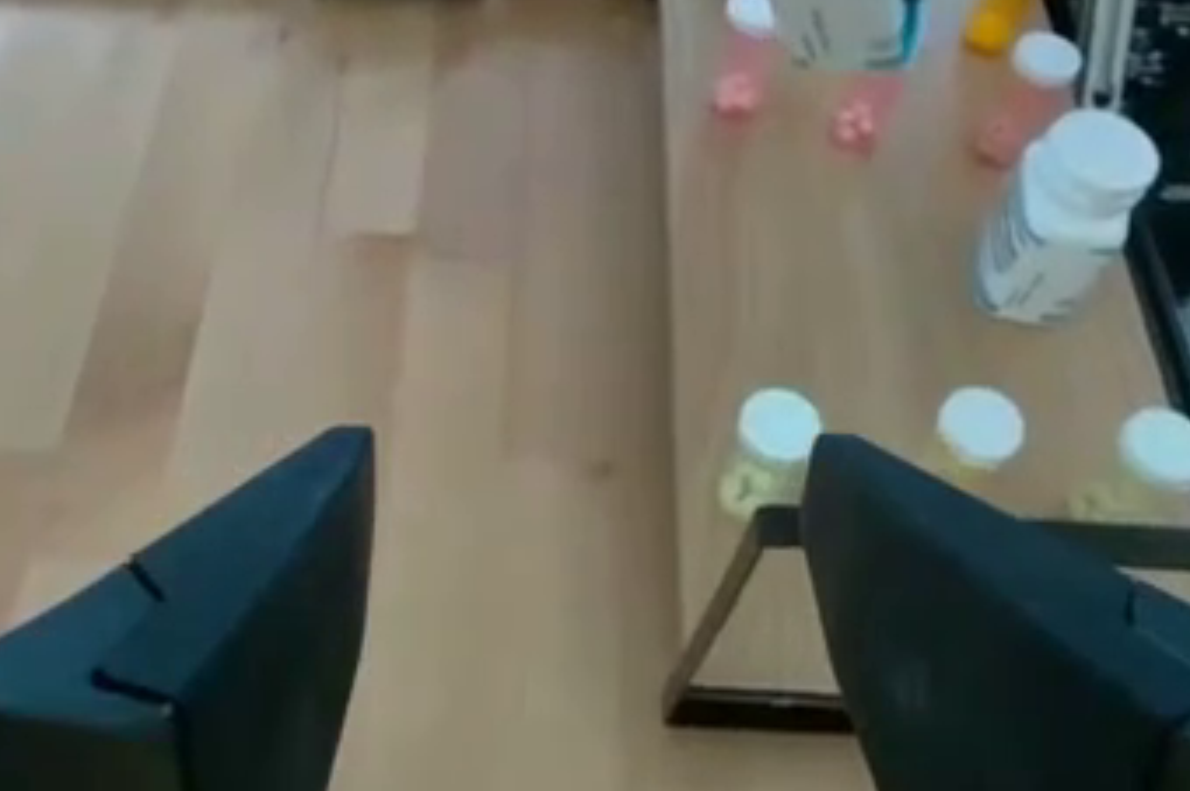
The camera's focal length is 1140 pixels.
Is the 1.8 cm opening of the gripper too small for the white bottle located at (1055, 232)? Answer: yep
On screen, must the white cap located at (1163, 442) move down or up to reach the white bottle? Answer: up
